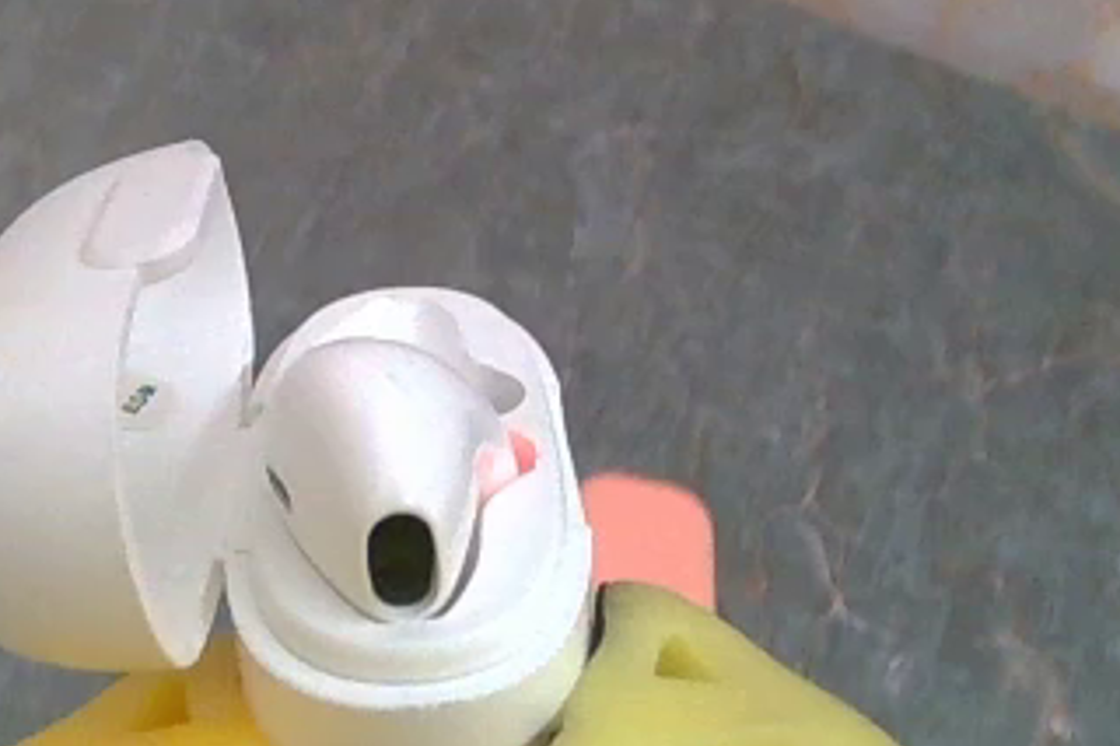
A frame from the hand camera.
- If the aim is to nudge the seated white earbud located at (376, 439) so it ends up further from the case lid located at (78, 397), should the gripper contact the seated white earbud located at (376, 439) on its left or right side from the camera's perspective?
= left
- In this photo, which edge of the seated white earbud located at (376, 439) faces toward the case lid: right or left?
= left
